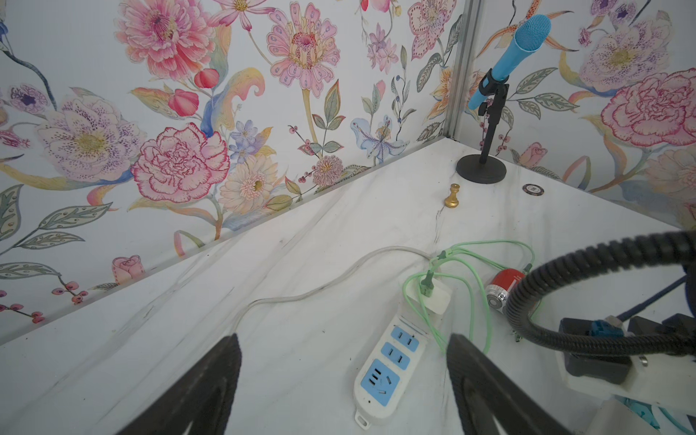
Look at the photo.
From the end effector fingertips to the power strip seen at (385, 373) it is 23 cm.
